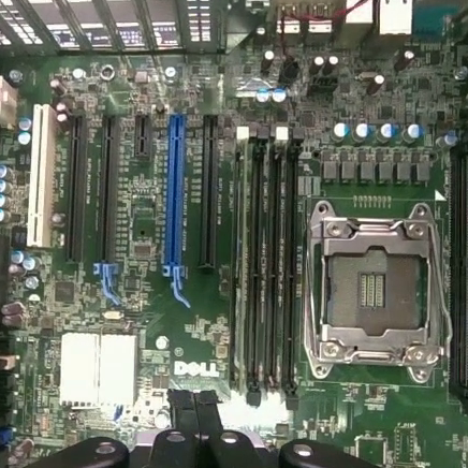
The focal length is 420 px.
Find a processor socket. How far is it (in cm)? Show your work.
Location: (375, 307)
Opposite edges: (374, 364), (379, 219)
Span in the image = sqrt((379 - 374)**2 + (364 - 219)**2) = 145 px
Physical span ~ 8.3 cm
Distance = focal length * physical span / span in the image = 420 * 8.3 / 145 = 24.0 cm
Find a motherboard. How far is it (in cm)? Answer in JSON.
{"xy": [253, 223], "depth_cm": 25.1}
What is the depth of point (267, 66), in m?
0.252
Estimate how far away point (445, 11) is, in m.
0.238
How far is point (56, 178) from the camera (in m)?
0.265
